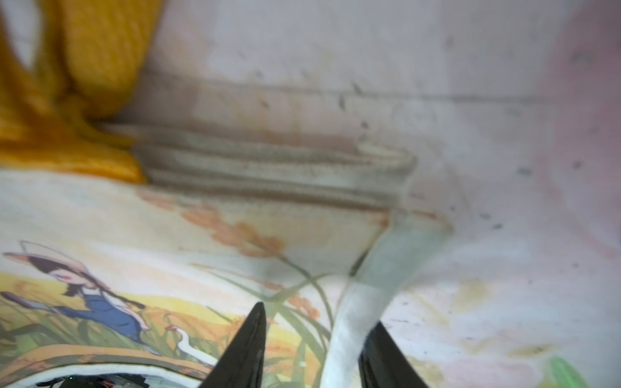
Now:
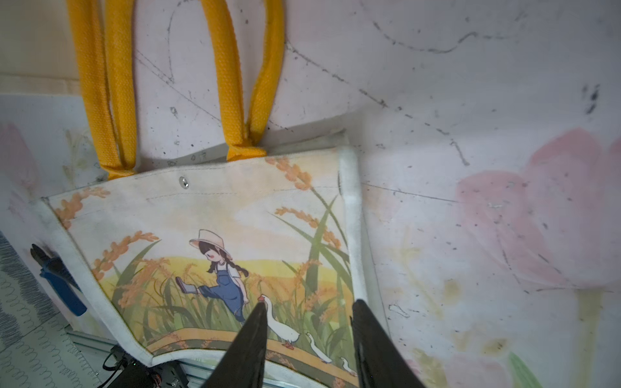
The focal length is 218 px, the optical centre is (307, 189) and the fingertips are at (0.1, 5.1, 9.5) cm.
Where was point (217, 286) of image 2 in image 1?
[89, 311]
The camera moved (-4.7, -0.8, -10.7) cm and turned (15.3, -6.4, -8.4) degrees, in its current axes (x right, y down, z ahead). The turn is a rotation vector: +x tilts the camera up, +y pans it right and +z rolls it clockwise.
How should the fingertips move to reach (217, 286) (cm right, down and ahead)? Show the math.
In image 1: (89, 311)
Lens distortion: small
Corrected for the turn = (89, 311) rotated by (-15.3, 6.4, 8.4) degrees = (81, 345)
Disparity in x = 81 - 217 = -136 px
Pixels from centre = 81 - 307 = -226 px
Depth = (focal length * move right - pixels from centre * move ahead) / disparity = (218 * (-4.7) - (-226) * (-10.7)) / (-136) = (-1024.6 - 2418.2) / (-136) = -3442.8 / (-136) = 25.3 cm
Right of the camera: about -10.4 cm
Down from the camera: about 10.5 cm
From the fingertips = (right, down, depth) - fingertips = (-10.4, 10.5, 25.3) - (0.1, 5.1, 9.5) = (-10.5, 5.4, 15.8) cm
If I closed now, would that point be between the fingertips? no
